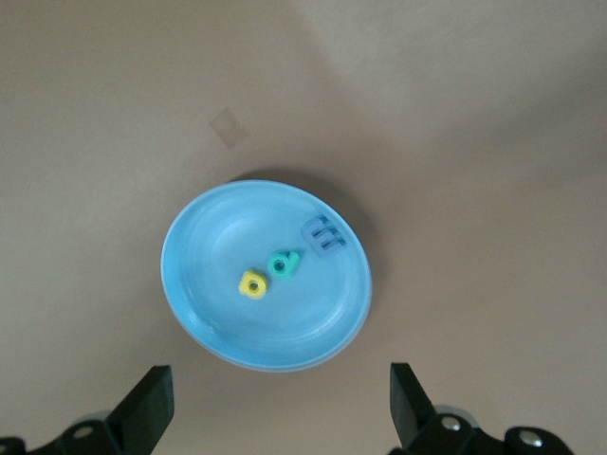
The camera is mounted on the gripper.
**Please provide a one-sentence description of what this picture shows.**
A round blue plate holding three small letter-shaped pieces in yellow, teal and blue rests on a plain surface, with two black gripper fingers visible at the bottom of the view.

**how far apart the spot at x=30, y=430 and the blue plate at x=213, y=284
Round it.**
37 cm.

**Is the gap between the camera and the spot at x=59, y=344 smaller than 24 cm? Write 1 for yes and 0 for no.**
0

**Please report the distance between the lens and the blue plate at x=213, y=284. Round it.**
37 cm.

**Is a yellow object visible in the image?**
Yes, there is one.

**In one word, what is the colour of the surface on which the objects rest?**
Beige

